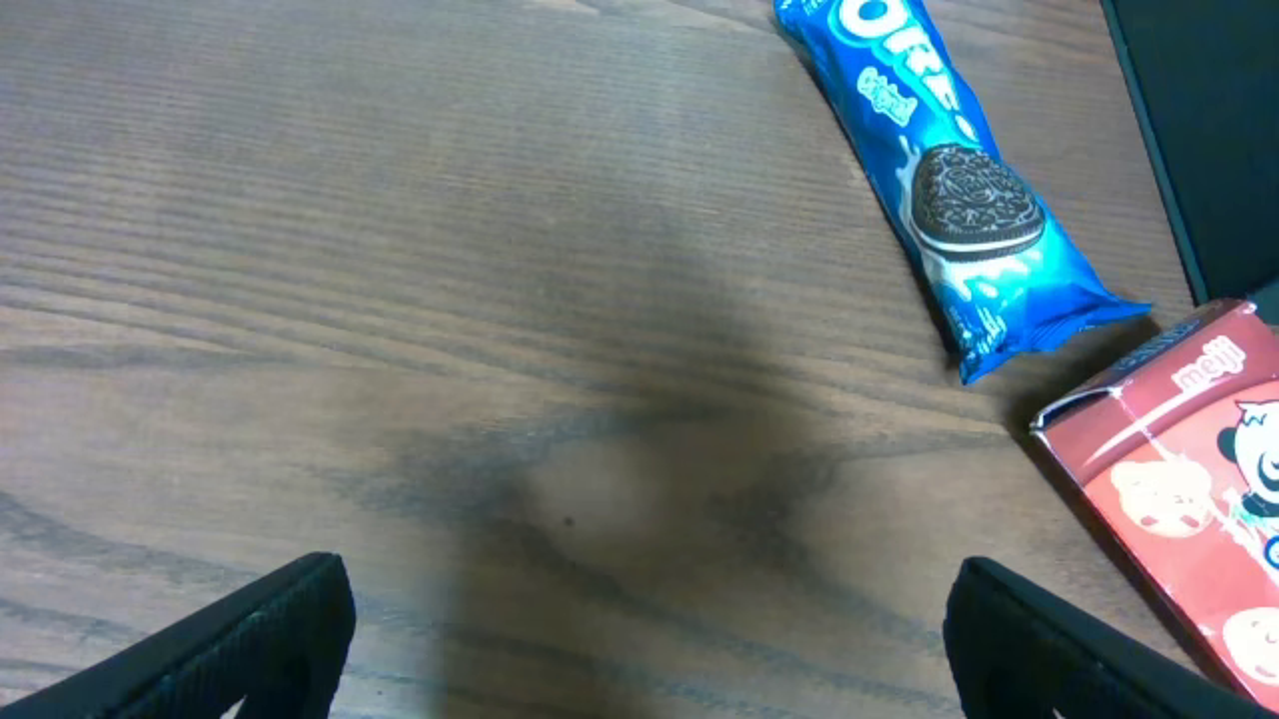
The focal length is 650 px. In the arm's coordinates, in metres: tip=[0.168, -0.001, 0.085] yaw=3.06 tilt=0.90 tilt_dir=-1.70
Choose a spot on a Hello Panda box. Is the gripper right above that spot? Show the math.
Hello Panda box: at (1162, 436)
Where the gripper would land: (617, 626)
Error right in the image ≈ 0.147 m
Error up in the image ≈ 0.047 m
Image right, in the arm's axes = (cos(yaw), sin(yaw)) = (cos(3.06), sin(3.06)) = (-0.997, 0.082)
Image up, in the arm's axes = (-sin(yaw), cos(yaw)) = (-0.082, -0.997)
Move = error right × image right + error up × image up = 0.147 × (-0.997, 0.082) + 0.047 × (-0.082, -0.997) = (-0.150, -0.035) m
New position = tip + move = (0.168, -0.001) + (-0.150, -0.035) = (0.018, -0.036) m
Length of the move = √((-0.150)² + (-0.035)²) = 0.154 m
Lined up (within 0.02 m)? 0.154 ≥ 0.02, so no
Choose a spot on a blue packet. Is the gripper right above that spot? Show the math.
Blue packet: at (1020, 290)
Where the gripper would land: (617, 626)
Error right in the image ≈ 0.120 m
Error up in the image ≈ 0.095 m
Image right, in the arm's axes = (cos(yaw), sin(yaw)) = (cos(3.06), sin(3.06)) = (-0.997, 0.082)
Image up, in the arm's axes = (-sin(yaw), cos(yaw)) = (-0.082, -0.997)
Move = error right × image right + error up × image up = 0.120 × (-0.997, 0.082) + 0.095 × (-0.082, -0.997) = (-0.127, -0.085) m
New position = tip + move = (0.168, -0.001) + (-0.127, -0.085) = (0.041, -0.086) m
Length of the move = √((-0.127)² + (-0.085)²) = 0.153 m
Lined up (within 0.02 m)? 0.153 ≥ 0.02, so no
